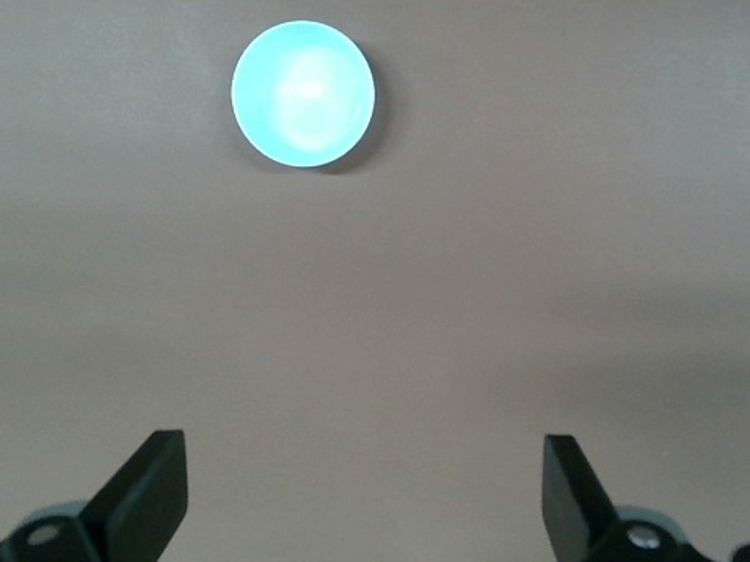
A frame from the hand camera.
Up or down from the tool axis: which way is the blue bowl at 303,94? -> It's up in the gripper's frame.
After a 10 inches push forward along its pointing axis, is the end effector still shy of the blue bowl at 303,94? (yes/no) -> Yes.
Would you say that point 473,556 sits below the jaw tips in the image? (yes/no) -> Yes.
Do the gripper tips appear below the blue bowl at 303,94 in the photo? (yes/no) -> Yes.
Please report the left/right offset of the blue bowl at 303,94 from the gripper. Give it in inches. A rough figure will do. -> I'd say 3 inches left.
